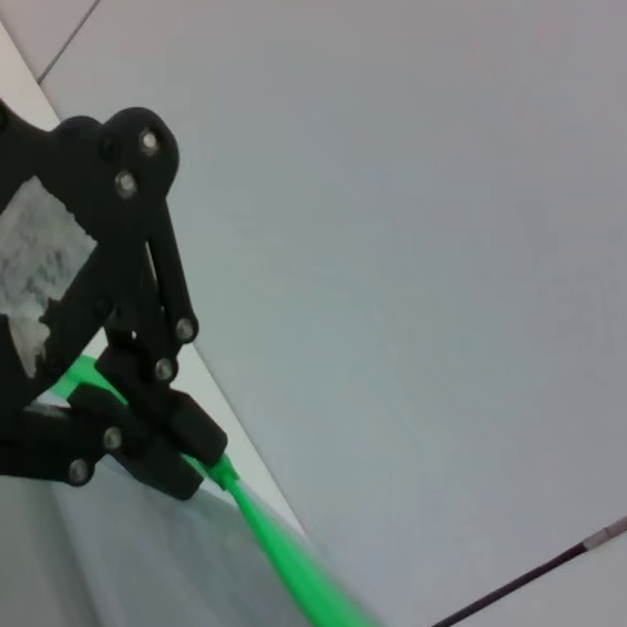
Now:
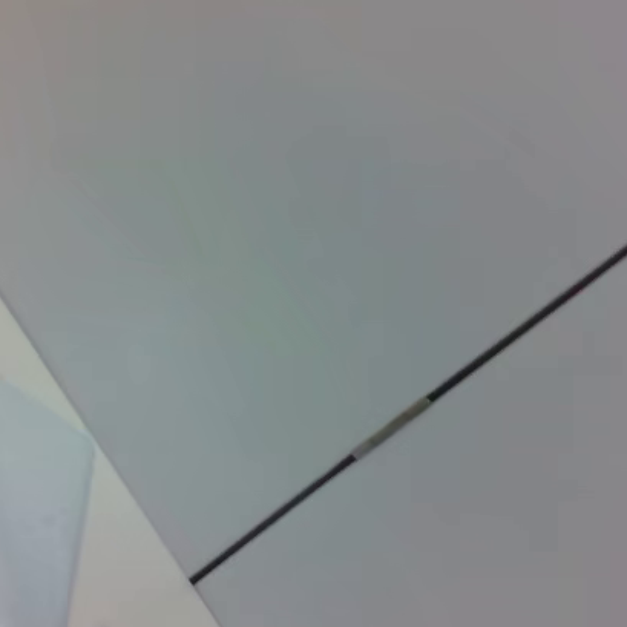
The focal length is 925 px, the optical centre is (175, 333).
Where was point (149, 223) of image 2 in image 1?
[357, 271]
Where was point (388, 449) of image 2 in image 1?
[625, 542]
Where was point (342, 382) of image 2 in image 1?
[574, 462]
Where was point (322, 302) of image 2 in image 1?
[556, 372]
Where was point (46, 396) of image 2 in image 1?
[233, 443]
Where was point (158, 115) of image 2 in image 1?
[376, 160]
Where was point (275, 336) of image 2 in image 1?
[495, 404]
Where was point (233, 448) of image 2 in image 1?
[438, 520]
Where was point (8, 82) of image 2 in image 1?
[213, 118]
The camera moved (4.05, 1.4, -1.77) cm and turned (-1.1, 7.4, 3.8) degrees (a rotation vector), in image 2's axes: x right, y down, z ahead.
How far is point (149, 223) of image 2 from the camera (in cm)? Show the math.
Same point in image 1: (357, 271)
Lens distortion: small
Corrected for the turn = (357, 271) rotated by (1.1, -7.4, -3.8) degrees = (231, 246)
Disparity in x = 231 - 149 = 82 px
Pixels from centre = 231 - 175 = 56 px
Depth = (focal length * move right - pixels from centre * move ahead) / disparity = (925 * 4.05 - 56 * (-1.77)) / 82 = (3746.25 - (-99.12)) / 82 = 3845.37 / 82 = 46.9 cm
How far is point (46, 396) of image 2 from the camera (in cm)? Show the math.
Same point in image 1: (233, 443)
Lens distortion: small
Corrected for the turn = (233, 443) rotated by (1.1, -7.4, -3.8) degrees = (120, 425)
Disparity in x = 120 - 46 = 74 px
Pixels from centre = 120 - 175 = -55 px
Depth = (focal length * move right - pixels from centre * move ahead) / disparity = (925 * 4.05 - (-55) * (-1.77)) / 74 = (3746.25 - 97.35) / 74 = 3648.9 / 74 = 49.3 cm
